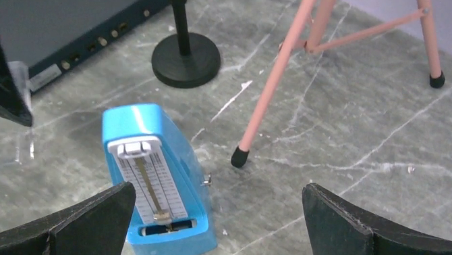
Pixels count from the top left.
sideways move to the pink music stand near <292, 43> - 72 mm right
sideways move to the pink stand leg near <427, 25> - 261 mm right
the pink music stand near <292, 43> distance along gripper axis - 208 mm
the pink stand leg near <427, 25> forward separation from fingertips along the gripper's axis - 286 mm
